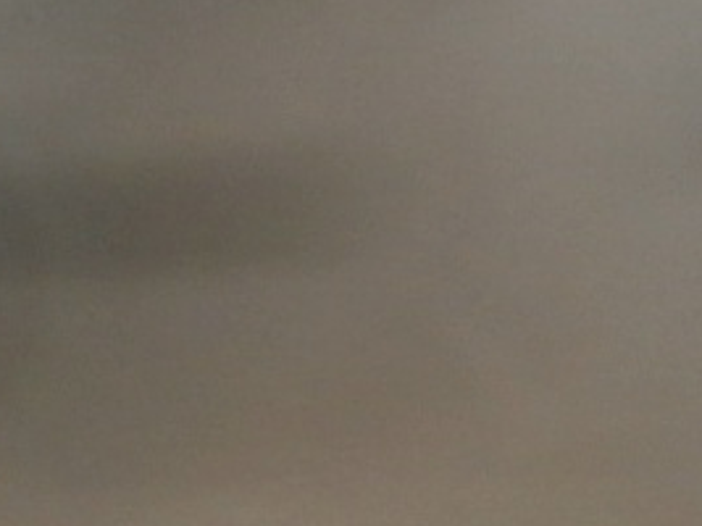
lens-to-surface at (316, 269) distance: 13.5 inches
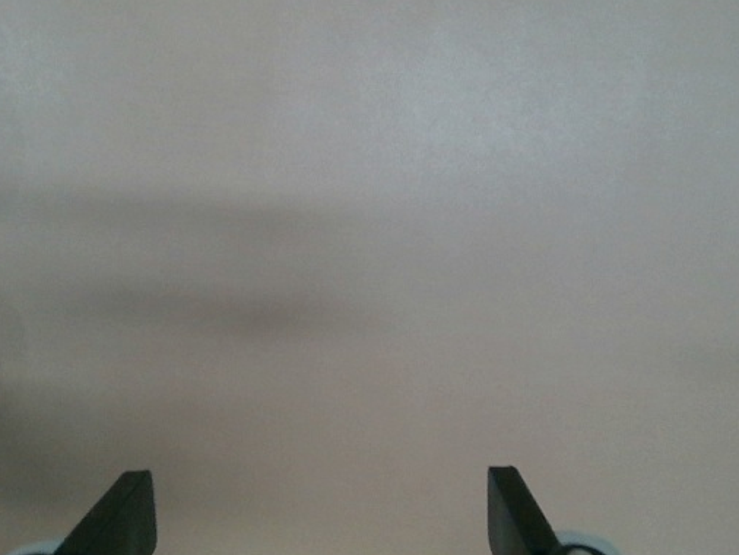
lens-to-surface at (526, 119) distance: 20.3 inches
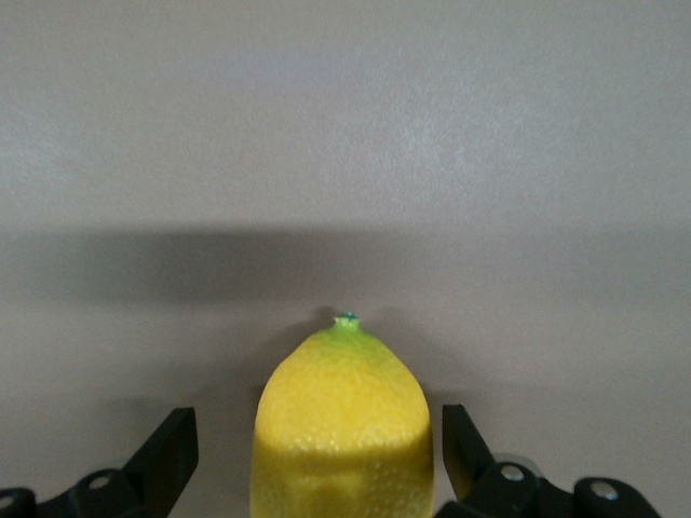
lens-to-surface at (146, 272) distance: 6.3 inches
